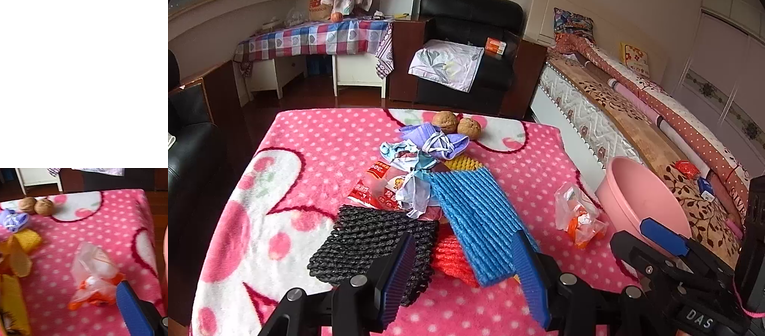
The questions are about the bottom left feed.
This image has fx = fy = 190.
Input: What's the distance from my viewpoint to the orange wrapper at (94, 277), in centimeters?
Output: 18.9 centimeters
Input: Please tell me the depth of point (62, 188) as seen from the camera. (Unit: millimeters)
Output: 1490 millimeters
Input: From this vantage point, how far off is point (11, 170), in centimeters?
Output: 192.7 centimeters
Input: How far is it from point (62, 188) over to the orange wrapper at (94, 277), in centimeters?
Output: 142.2 centimeters
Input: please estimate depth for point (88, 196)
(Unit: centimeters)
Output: 37.0 centimeters
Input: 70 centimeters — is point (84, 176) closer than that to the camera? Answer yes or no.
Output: No
